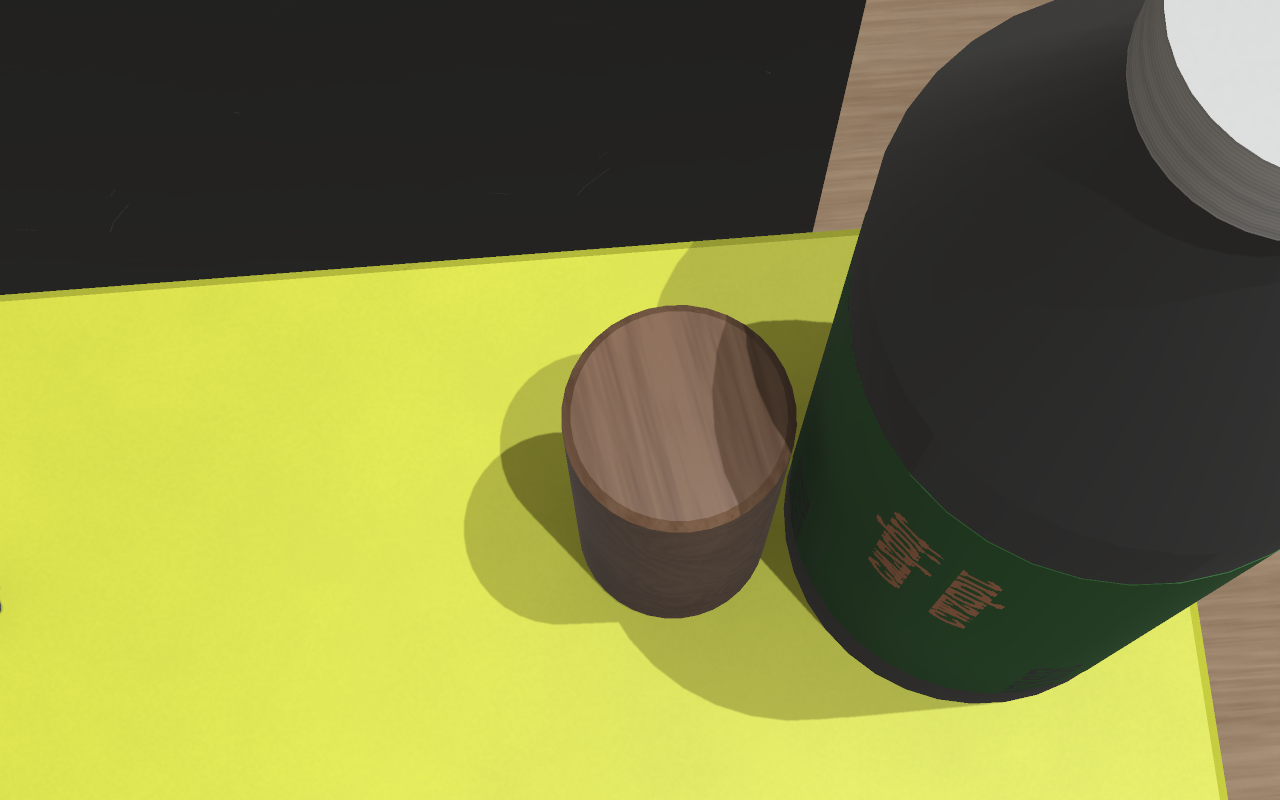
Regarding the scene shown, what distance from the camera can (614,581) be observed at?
1.054ft

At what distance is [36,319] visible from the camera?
1.161 ft

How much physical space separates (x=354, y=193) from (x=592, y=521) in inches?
24.16

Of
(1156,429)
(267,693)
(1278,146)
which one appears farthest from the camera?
(267,693)

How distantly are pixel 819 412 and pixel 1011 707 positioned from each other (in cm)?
8.9

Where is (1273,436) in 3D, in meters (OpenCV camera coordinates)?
(0.062, 0.004, 0.193)

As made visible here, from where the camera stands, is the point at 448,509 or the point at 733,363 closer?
the point at 733,363

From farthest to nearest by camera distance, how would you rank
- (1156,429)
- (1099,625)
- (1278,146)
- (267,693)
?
(267,693)
(1099,625)
(1156,429)
(1278,146)

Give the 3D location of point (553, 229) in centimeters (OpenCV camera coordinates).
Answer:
(-4.2, -8.2, 94.4)

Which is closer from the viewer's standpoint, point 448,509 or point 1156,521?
point 1156,521

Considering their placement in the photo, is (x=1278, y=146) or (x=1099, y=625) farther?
(x=1099, y=625)

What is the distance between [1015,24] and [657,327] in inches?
2.98

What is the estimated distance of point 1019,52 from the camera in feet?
0.67

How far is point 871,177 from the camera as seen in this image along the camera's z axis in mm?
1290

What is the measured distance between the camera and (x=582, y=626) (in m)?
0.34

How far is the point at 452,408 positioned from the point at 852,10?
437 millimetres

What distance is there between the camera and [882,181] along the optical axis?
21.6cm

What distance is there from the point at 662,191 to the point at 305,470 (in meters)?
0.58

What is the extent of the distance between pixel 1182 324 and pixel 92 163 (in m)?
0.71

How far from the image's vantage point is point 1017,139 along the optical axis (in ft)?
0.63

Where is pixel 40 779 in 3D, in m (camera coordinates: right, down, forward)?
(-0.102, 0.064, 0.332)

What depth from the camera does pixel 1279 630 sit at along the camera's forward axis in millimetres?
1209

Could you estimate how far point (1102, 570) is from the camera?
0.22 meters
